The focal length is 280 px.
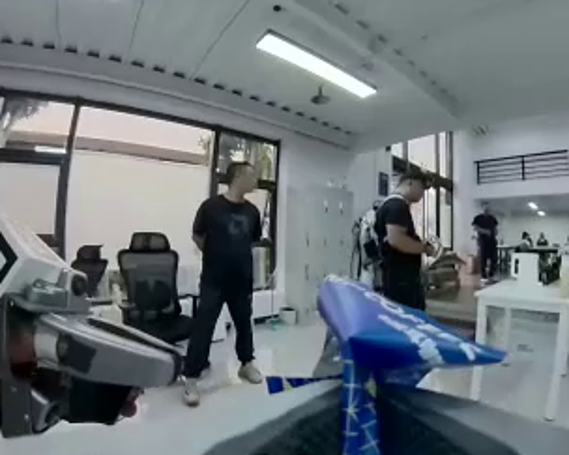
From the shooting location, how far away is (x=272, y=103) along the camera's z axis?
12.413ft

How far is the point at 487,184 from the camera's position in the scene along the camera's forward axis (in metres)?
4.747

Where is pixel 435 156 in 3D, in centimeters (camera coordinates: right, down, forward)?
(301.2, -152.6, 514.2)

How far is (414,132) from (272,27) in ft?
7.932

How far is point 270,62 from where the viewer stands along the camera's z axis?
9.273 ft

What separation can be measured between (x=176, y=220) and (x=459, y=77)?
12.102 feet

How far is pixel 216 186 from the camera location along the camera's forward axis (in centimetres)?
381.4

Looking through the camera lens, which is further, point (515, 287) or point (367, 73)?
point (367, 73)

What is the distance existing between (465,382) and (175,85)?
4.079m

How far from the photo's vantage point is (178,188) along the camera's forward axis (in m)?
3.634

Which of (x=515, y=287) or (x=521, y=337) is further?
(x=521, y=337)

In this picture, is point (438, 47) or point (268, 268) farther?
point (268, 268)

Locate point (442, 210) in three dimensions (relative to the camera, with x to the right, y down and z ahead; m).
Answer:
(3.183, -0.379, 5.128)

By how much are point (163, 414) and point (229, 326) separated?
71.04 inches

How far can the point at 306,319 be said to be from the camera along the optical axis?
3606 mm

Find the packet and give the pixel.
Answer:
[365,384]

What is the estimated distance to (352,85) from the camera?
2.428 metres

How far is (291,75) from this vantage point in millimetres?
3048
